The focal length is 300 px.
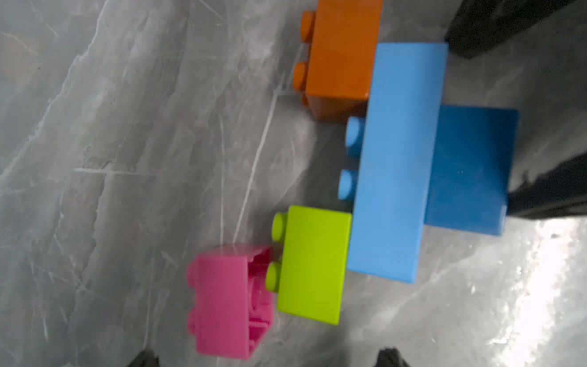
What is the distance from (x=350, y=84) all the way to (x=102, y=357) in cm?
16.5

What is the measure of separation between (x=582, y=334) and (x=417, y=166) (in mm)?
80

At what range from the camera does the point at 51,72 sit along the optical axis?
15.7cm

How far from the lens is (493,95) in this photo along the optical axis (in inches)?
4.41

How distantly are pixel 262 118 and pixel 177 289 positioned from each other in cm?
8.3

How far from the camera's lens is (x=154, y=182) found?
0.139 m

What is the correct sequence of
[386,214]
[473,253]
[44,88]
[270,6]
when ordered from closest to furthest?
[386,214] < [473,253] < [270,6] < [44,88]

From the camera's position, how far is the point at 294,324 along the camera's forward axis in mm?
122

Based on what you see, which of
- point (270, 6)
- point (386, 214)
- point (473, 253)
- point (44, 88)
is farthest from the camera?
point (44, 88)

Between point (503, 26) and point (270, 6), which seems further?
point (270, 6)

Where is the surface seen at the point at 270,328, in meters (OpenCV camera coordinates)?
(-0.010, 0.058, 0.123)

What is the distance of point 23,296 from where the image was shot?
152 millimetres

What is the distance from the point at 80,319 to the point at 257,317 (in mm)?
104

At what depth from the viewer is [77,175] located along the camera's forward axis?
0.149 meters

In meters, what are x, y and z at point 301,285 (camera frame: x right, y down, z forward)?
(0.002, 0.029, 0.089)

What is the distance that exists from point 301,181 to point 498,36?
81 mm

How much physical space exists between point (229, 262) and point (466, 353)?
0.090m

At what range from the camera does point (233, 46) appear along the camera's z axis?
0.443ft

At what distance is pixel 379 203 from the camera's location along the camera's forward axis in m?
0.087

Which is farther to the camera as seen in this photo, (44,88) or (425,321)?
(44,88)

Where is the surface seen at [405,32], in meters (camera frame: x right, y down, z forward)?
(0.042, -0.054, 0.120)

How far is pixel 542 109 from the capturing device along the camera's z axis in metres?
0.109

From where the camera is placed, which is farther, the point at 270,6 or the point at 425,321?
the point at 270,6
